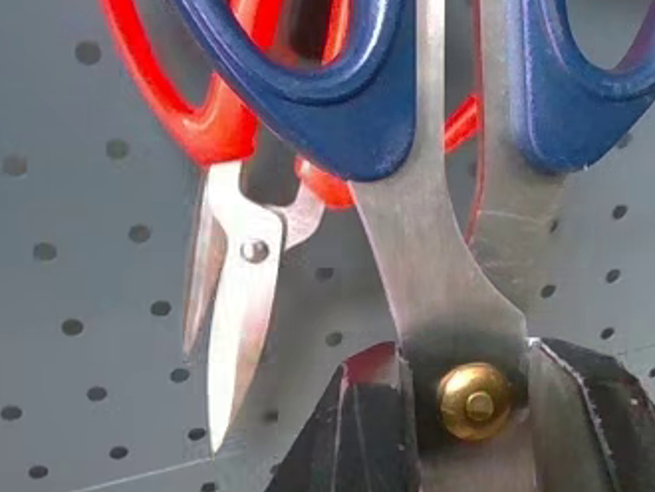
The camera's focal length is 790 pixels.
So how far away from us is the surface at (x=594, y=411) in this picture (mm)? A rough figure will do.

77 millimeters

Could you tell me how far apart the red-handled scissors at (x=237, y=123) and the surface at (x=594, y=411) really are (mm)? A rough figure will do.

112 millimeters

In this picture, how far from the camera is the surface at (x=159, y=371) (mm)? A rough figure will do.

238 millimeters

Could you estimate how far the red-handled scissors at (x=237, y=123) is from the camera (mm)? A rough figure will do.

170 millimeters

